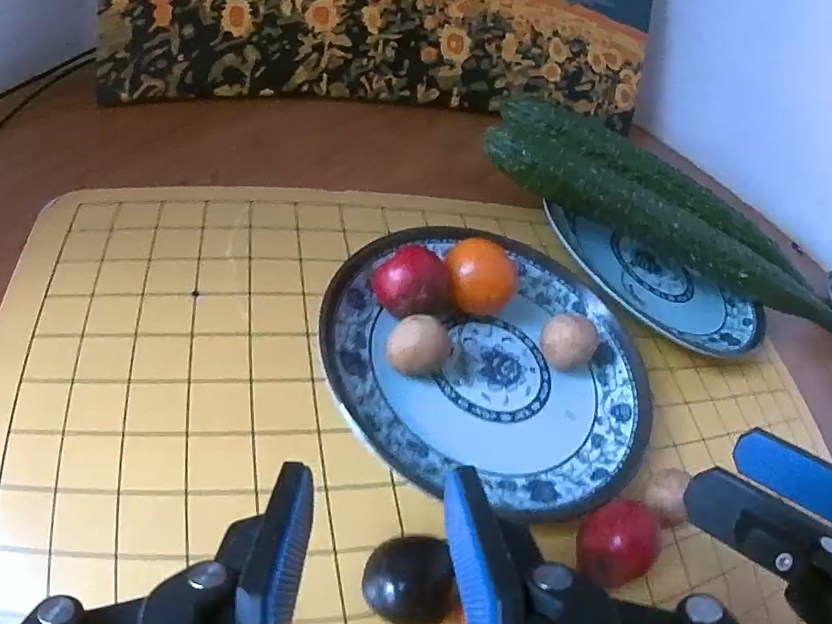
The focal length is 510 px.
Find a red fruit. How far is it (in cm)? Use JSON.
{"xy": [410, 280], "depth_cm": 18.4}
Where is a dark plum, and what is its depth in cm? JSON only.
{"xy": [407, 581], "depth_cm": 12.2}
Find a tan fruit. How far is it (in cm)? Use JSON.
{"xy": [669, 493], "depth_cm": 15.8}
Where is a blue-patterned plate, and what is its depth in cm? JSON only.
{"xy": [572, 421], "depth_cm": 18.7}
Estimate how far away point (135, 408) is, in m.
0.157
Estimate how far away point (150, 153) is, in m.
0.253
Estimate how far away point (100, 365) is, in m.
0.163
